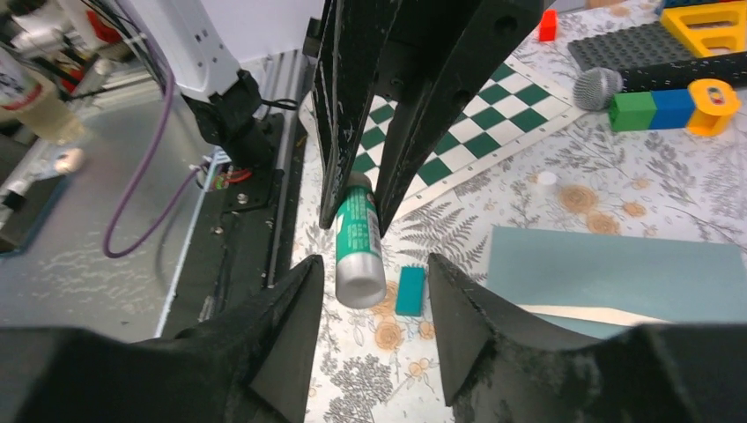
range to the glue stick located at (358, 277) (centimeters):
14.0
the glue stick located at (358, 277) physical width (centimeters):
1.8
